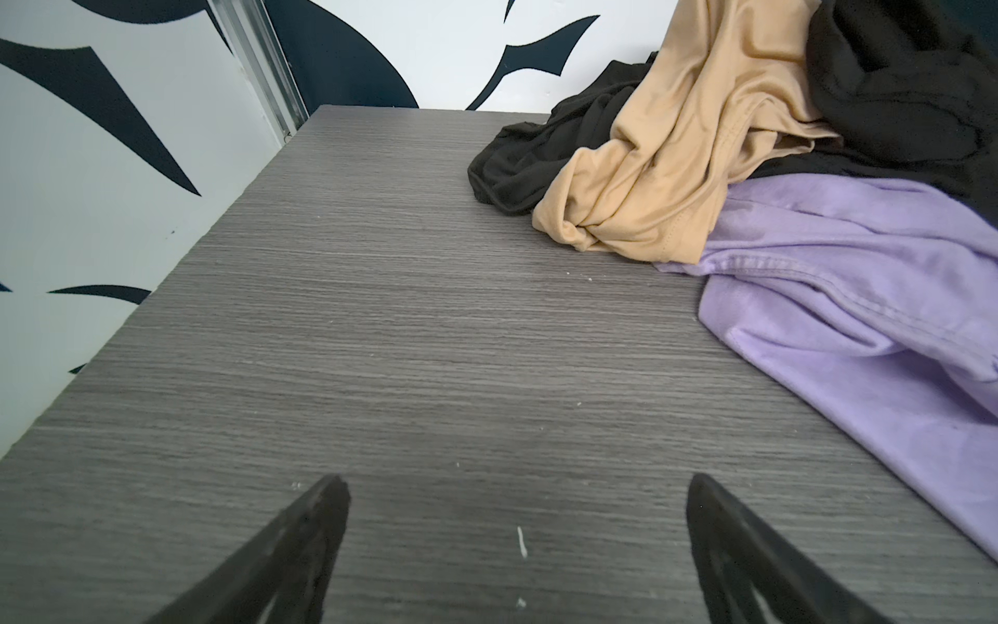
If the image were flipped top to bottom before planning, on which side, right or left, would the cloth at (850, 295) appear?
right
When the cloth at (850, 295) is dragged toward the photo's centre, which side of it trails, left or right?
right
